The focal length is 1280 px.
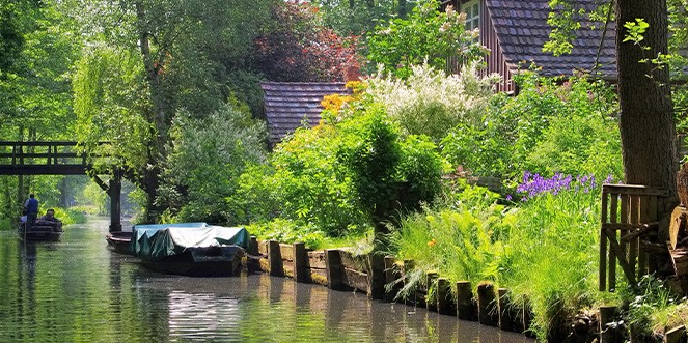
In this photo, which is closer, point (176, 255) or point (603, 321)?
point (603, 321)

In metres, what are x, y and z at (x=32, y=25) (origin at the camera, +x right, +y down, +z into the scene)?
(-8.08, -3.80, 33.20)

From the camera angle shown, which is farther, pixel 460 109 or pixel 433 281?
pixel 460 109

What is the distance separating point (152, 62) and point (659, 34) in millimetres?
30015

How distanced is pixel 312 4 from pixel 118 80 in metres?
12.3

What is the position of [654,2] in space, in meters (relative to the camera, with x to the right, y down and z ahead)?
(3.31, -1.80, 13.59)

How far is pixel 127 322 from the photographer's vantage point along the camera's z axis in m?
17.5

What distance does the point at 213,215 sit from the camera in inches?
1374

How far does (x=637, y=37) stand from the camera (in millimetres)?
13046

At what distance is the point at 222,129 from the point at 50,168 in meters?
15.5

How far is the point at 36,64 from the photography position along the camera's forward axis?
5926 centimetres

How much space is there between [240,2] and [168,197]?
7.74 m

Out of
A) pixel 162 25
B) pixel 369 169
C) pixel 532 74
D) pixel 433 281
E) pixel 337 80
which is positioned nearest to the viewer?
pixel 433 281

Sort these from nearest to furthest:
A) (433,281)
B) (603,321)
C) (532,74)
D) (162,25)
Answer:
1. (603,321)
2. (433,281)
3. (532,74)
4. (162,25)

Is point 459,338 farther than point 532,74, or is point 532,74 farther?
point 532,74

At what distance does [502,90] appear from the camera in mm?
30199

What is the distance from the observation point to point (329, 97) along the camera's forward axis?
31857mm

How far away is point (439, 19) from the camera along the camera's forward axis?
1230 inches

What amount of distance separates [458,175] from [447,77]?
7533mm

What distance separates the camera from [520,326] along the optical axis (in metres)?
15.4

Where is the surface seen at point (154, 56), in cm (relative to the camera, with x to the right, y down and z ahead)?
(-631, -383, 4251)

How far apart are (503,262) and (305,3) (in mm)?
34863

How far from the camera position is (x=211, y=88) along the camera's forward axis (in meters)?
42.3
